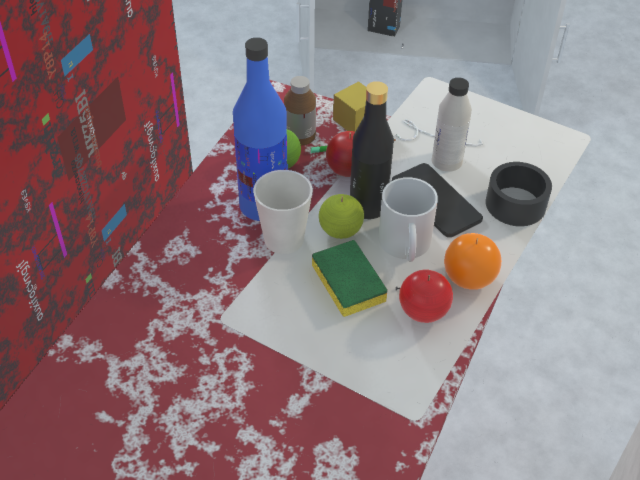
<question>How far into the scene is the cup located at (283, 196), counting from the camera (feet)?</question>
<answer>4.5 feet</answer>
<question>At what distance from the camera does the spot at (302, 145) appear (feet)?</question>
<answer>5.0 feet</answer>
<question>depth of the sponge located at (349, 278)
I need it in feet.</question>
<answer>4.3 feet</answer>
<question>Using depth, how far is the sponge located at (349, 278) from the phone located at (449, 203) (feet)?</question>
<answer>0.8 feet</answer>
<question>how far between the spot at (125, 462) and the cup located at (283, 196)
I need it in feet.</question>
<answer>1.5 feet</answer>
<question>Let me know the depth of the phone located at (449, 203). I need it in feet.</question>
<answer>4.7 feet</answer>
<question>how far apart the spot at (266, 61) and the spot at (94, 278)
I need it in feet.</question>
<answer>2.2 feet</answer>
